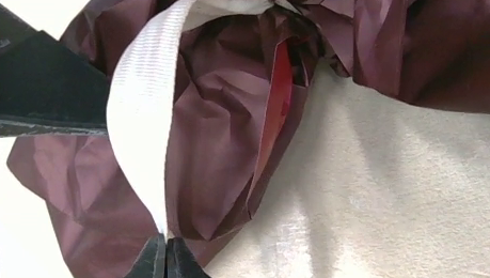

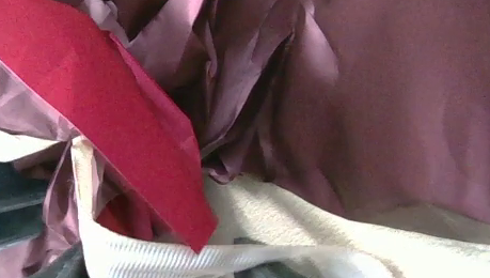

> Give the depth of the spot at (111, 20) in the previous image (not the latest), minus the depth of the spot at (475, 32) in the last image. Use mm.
69
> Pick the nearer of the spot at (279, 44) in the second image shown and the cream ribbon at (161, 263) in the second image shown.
cream ribbon at (161, 263) in the second image shown
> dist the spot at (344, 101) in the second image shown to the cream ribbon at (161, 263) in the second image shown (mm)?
62
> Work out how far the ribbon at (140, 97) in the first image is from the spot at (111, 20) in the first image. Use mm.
57
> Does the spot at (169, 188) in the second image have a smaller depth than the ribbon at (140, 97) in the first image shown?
Yes
